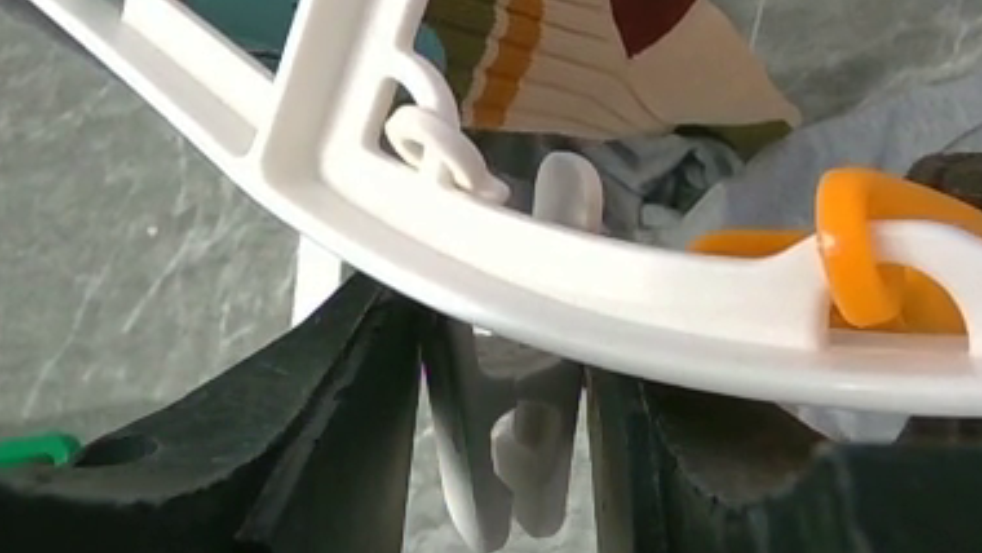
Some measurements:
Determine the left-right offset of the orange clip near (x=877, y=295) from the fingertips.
right by 3cm
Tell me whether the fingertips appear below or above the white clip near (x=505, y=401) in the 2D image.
above
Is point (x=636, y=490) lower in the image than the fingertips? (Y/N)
Y
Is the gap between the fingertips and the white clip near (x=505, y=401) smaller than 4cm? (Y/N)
Y
